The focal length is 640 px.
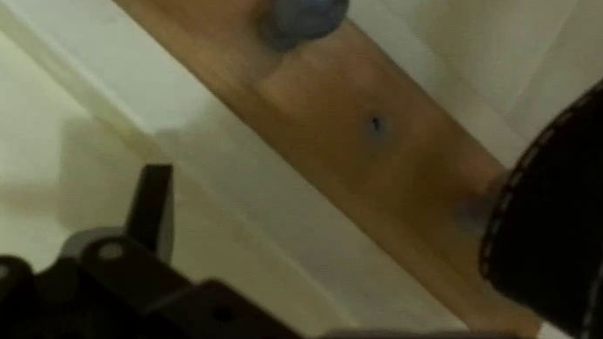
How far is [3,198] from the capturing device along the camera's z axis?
17.9 cm

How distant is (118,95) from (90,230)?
4.0 centimetres

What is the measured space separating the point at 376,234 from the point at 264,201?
0.115 feet

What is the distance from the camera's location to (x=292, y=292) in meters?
0.208

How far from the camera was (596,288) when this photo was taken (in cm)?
13.9

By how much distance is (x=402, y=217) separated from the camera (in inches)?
7.54

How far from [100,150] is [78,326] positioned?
90mm

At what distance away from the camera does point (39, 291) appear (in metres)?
0.108

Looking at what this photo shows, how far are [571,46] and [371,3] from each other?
11.7cm

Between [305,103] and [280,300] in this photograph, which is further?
[280,300]

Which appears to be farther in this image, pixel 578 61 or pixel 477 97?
pixel 578 61

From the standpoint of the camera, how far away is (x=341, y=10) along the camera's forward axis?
0.528ft

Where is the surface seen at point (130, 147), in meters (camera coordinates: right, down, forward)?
(-0.053, -0.007, 0.195)

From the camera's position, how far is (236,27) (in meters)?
0.179

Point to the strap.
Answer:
(585, 188)

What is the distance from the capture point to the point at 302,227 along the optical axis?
0.192 m

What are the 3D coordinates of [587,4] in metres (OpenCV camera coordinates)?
(0.126, -0.074, 0.300)
